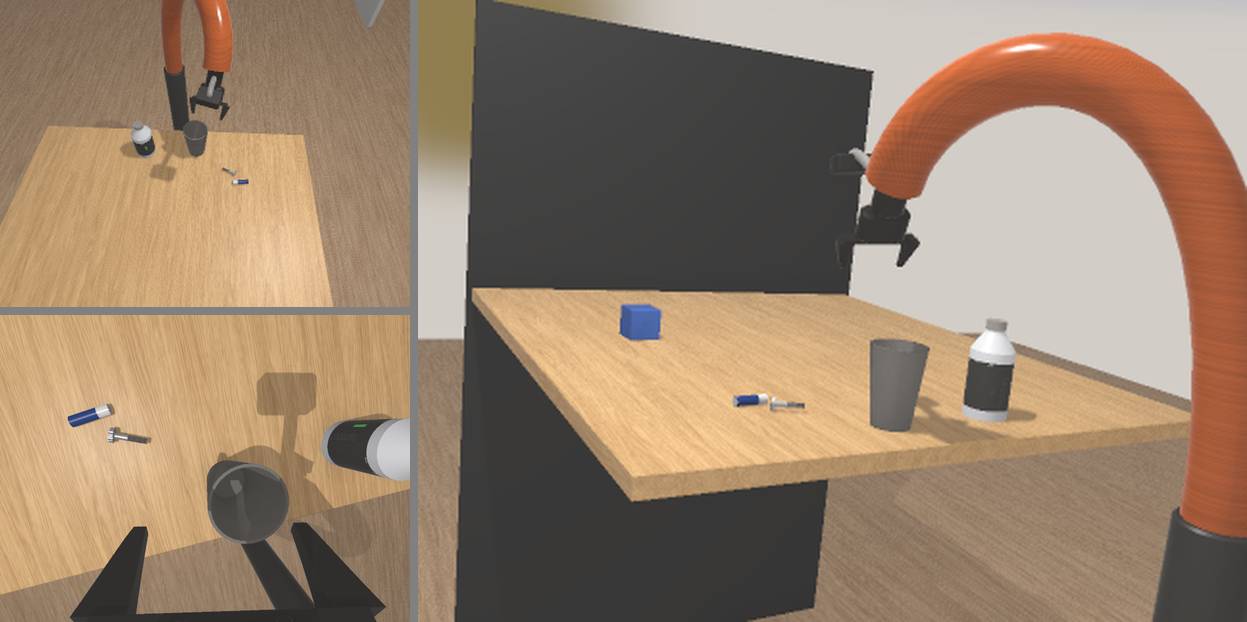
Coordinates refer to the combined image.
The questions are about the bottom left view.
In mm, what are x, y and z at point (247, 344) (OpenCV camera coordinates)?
(56, -160, 312)

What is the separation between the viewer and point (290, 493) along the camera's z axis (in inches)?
13.90

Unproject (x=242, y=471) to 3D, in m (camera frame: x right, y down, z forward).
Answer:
(0.052, 0.004, 0.335)

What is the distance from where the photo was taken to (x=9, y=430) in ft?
0.982

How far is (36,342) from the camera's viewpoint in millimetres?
286

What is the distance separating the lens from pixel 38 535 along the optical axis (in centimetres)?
32.5

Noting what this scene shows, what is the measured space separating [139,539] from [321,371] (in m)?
0.330

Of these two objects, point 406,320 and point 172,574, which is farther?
point 172,574

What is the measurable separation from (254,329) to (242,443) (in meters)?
0.146

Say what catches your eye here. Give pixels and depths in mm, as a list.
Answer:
- bolt (124,437): 302 mm
- bottle (370,446): 256 mm
- cup (245,501): 310 mm
- battery (90,415): 293 mm

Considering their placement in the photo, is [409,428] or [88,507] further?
[88,507]

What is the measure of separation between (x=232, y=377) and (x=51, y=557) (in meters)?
0.347

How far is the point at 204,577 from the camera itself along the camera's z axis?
139.5 cm

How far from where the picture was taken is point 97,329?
29.1 centimetres

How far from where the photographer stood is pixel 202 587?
55.28 inches

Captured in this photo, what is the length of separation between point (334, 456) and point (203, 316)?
24.7 centimetres

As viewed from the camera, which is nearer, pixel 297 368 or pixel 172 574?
pixel 297 368

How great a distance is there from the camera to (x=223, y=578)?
140.9 centimetres
